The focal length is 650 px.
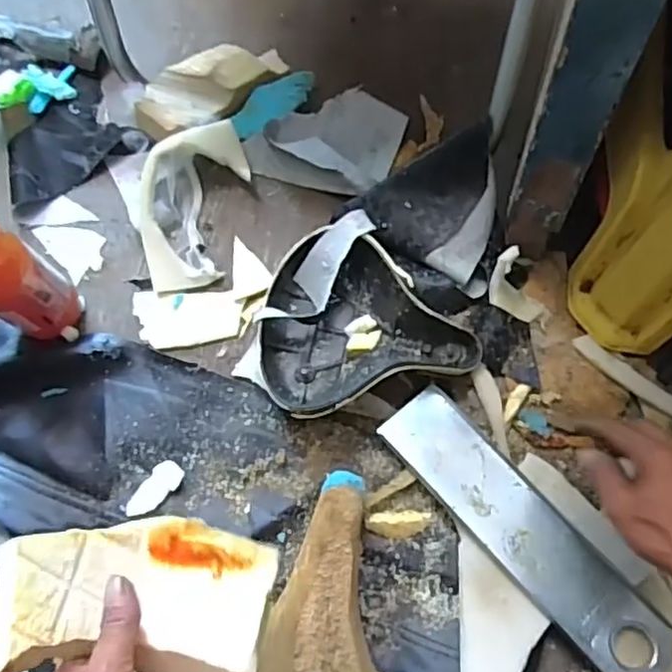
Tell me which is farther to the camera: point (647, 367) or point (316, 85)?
point (316, 85)

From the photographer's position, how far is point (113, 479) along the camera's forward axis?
614 millimetres

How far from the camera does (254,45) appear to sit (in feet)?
2.572

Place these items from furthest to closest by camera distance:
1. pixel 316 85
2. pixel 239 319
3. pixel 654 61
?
pixel 316 85
pixel 239 319
pixel 654 61

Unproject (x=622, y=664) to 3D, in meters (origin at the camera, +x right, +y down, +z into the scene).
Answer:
(0.243, 0.278, 0.526)

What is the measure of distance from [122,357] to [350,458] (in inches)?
9.66

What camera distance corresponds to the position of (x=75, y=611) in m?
0.406

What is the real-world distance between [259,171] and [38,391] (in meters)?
0.319

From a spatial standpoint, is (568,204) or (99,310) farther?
(99,310)

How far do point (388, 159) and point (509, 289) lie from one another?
18.7cm

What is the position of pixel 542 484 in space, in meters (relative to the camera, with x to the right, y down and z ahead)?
(0.191, 0.137, 0.585)

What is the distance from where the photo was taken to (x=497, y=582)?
1.791 feet

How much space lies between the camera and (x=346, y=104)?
0.714 m

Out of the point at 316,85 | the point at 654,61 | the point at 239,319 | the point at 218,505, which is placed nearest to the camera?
the point at 654,61

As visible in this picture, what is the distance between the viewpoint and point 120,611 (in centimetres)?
40.5

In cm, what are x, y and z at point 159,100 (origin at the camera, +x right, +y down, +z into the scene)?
(-18.1, -24.4, 70.4)

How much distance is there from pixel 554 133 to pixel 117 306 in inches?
17.53

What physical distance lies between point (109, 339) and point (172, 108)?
0.251 m

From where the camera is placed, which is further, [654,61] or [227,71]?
[227,71]

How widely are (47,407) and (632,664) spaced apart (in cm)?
57.9

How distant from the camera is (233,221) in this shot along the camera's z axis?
0.709 m

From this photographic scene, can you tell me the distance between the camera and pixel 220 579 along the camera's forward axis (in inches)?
17.00

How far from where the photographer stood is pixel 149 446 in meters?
0.624
